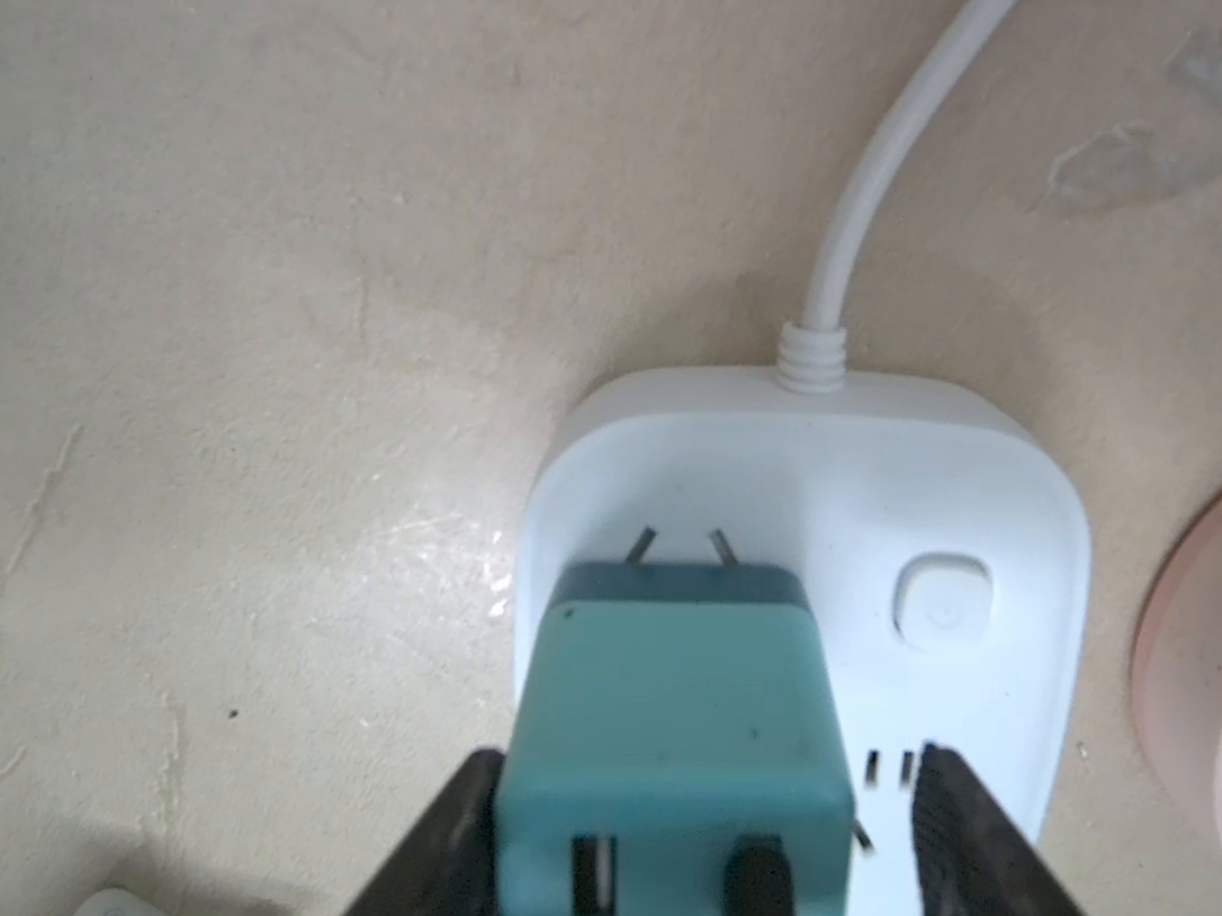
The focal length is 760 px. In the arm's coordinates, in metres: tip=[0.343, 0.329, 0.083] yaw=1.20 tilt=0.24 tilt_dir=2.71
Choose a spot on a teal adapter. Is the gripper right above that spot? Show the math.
Teal adapter: at (679, 755)
Where the gripper would land: (707, 808)
Error right in the picture ≈ -0.003 m
Error up in the picture ≈ 0.012 m
Picture right, in the arm's axes = (cos(yaw), sin(yaw)) = (cos(1.20), sin(1.20)) = (0.362, 0.932)
Picture up, in the arm's axes = (-sin(yaw), cos(yaw)) = (-0.932, 0.362)
Move = error right × picture right + error up × picture up = -0.003 × (0.362, 0.932) + 0.012 × (-0.932, 0.362) = (-0.012, 0.002) m
Target = tip + move = (0.343, 0.329) + (-0.012, 0.002) = (0.331, 0.331) m
Distance to move = √((-0.012)² + 0.002²) = 0.012 m
Lined up (within 0.02 m)? 0.012 < 0.02, so yes
